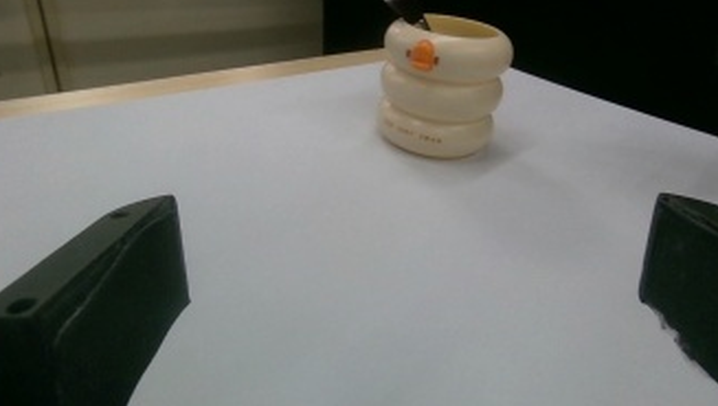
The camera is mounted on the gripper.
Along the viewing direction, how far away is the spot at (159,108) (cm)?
42.1 cm

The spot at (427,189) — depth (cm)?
34.9 cm

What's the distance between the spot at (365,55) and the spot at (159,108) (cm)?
35.2 cm

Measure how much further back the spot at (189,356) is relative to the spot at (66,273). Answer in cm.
14.4 cm

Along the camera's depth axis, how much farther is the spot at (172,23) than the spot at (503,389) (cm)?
129.4 cm

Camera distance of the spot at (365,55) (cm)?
68.8 cm

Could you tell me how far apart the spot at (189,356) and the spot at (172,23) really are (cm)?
154.0 cm

